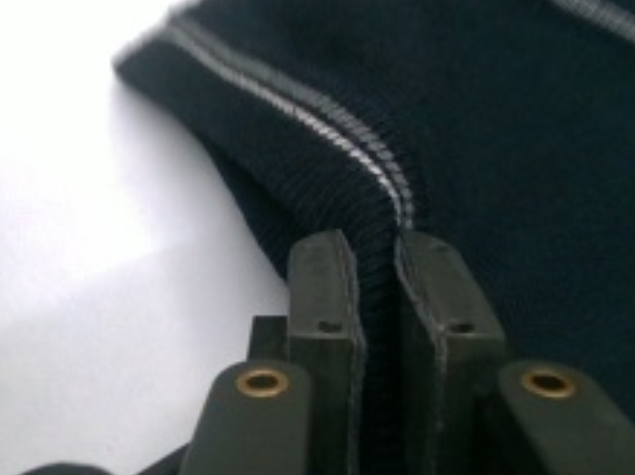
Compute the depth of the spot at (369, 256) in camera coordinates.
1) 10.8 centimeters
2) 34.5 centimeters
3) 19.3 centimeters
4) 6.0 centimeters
1) 10.8 centimeters
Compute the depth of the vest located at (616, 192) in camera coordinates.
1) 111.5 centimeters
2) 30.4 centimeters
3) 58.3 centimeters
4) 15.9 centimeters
4) 15.9 centimeters
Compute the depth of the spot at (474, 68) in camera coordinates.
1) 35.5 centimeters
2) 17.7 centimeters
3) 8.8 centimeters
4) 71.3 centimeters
2) 17.7 centimeters
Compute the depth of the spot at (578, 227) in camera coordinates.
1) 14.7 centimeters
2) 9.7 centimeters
1) 14.7 centimeters
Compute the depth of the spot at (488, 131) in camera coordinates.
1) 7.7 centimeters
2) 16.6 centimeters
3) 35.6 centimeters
2) 16.6 centimeters
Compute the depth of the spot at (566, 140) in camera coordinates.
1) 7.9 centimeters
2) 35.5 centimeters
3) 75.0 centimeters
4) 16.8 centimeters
4) 16.8 centimeters
